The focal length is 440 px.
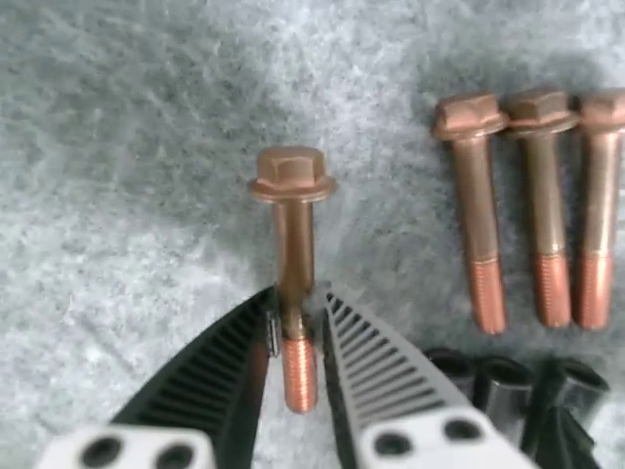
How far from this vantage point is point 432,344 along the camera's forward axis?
0.147 metres

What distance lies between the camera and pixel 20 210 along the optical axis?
132mm

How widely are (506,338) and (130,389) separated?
0.417 feet

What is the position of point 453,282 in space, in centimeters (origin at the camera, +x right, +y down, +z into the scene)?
(4.5, 1.5, 14.1)

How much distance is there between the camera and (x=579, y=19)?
12.1 cm

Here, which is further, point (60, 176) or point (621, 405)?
point (621, 405)

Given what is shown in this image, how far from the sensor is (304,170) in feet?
0.348

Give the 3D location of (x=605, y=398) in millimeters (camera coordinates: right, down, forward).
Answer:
(94, 53, 141)

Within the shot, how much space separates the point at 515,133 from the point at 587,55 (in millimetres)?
33

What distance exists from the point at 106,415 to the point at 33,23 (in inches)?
4.85

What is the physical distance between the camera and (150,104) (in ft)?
0.409

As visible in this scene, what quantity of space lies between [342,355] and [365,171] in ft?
0.188

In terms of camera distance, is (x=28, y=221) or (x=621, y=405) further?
(x=621, y=405)

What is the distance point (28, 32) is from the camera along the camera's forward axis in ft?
0.393

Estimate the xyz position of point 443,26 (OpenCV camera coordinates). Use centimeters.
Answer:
(3.6, -5.7, 12.1)

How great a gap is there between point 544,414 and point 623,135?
89 mm

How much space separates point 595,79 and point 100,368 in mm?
176

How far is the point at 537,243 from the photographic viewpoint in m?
0.132

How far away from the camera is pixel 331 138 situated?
128 mm

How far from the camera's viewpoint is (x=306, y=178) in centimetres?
10.7

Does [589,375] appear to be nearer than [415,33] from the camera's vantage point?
No
